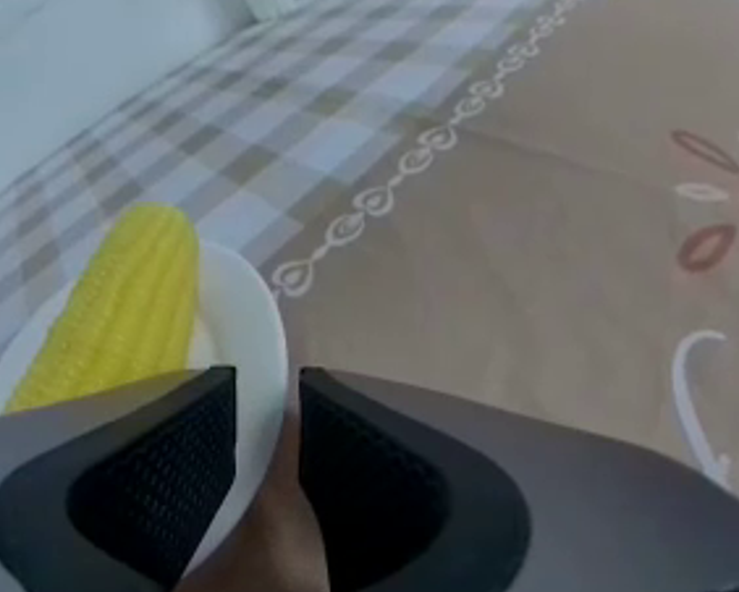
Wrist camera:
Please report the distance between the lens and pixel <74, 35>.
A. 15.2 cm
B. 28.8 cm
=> B
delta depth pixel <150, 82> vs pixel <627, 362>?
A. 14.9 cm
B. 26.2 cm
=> B
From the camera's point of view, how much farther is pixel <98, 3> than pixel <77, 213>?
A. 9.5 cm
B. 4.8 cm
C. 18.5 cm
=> B
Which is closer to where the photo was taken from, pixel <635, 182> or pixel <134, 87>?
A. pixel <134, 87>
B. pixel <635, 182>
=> B
